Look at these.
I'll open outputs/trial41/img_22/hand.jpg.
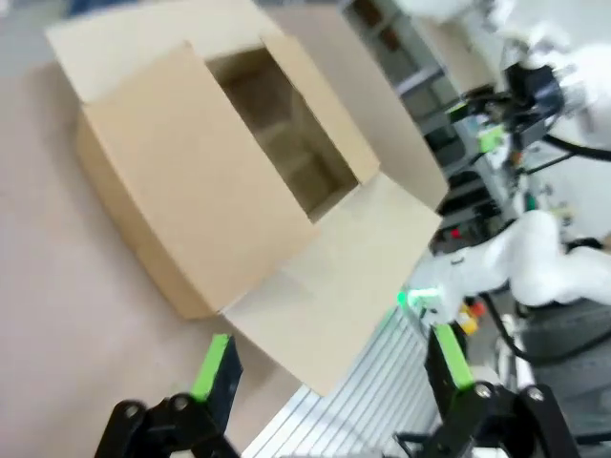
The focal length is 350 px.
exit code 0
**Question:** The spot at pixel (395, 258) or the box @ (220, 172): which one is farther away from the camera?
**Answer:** the spot at pixel (395, 258)

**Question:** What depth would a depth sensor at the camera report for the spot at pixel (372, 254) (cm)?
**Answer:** about 43 centimeters

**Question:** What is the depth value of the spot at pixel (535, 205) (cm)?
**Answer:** about 170 centimeters

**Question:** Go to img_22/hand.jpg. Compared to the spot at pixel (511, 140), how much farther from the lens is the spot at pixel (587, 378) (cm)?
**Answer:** about 162 centimeters

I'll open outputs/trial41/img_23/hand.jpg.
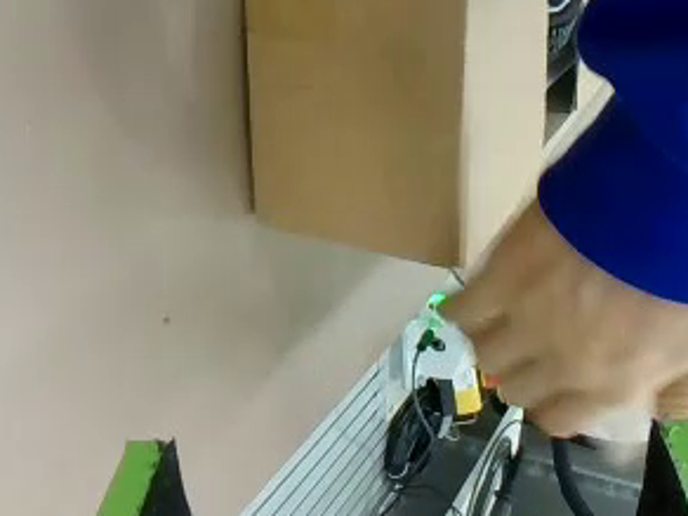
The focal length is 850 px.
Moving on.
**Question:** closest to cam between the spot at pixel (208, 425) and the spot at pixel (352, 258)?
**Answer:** the spot at pixel (208, 425)

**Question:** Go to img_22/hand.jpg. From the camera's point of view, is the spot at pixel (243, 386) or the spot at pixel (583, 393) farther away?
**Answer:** the spot at pixel (583, 393)

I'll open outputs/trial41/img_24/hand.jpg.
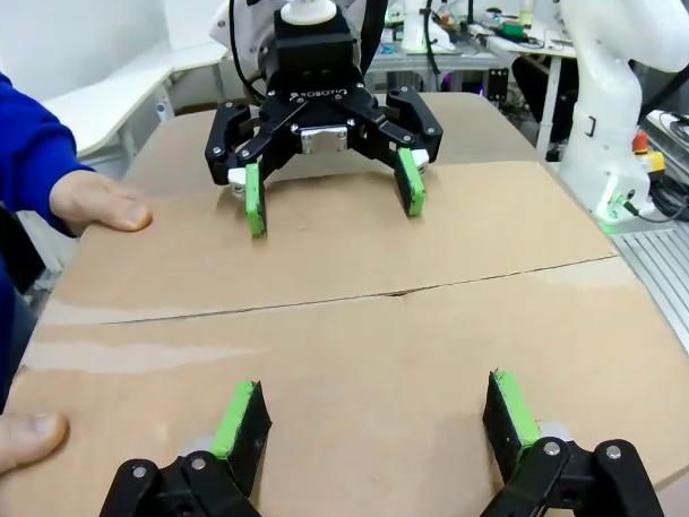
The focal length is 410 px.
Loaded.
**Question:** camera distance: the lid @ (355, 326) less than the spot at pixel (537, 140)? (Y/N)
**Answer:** Y

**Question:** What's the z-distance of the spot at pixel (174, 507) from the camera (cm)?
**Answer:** about 9 centimeters

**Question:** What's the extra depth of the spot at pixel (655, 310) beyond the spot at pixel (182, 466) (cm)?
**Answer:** about 7 centimeters

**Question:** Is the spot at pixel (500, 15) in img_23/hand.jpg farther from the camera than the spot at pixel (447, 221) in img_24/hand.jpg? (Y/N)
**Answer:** Y

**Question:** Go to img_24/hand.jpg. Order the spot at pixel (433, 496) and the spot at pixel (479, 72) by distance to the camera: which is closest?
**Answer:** the spot at pixel (433, 496)

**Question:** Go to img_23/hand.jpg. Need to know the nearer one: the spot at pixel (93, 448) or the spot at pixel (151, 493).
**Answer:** the spot at pixel (151, 493)

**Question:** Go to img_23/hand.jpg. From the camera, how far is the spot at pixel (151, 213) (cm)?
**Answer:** about 34 centimeters

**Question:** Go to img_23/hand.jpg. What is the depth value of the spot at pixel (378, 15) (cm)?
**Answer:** about 32 centimeters

